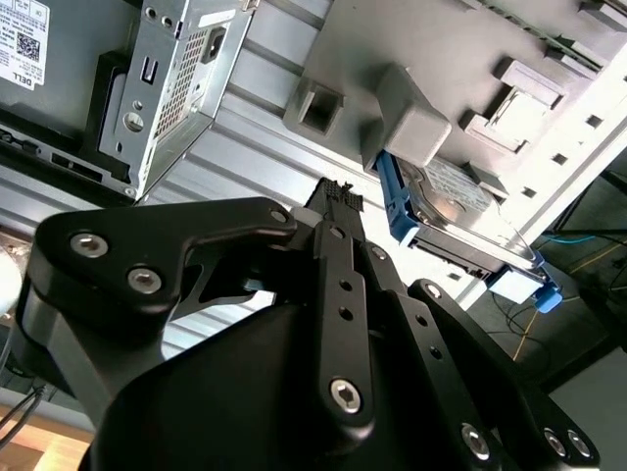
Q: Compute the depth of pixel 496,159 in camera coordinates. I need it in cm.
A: 35.4 centimeters
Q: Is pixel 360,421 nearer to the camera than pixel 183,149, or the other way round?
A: Pixel 360,421
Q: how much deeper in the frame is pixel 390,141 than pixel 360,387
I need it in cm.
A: 14.3 centimeters
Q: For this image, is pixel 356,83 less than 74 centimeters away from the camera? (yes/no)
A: Yes
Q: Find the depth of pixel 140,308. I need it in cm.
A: 6.7 centimeters
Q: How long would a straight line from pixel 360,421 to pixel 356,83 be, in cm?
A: 31.0 centimeters
